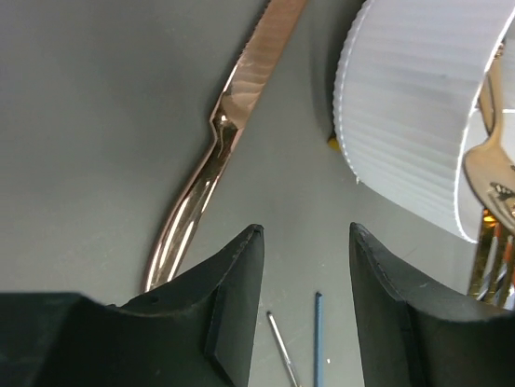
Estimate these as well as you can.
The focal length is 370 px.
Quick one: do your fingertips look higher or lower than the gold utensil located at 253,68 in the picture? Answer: lower
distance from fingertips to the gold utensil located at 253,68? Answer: 8.4 centimeters
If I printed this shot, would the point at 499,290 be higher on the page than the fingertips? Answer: no
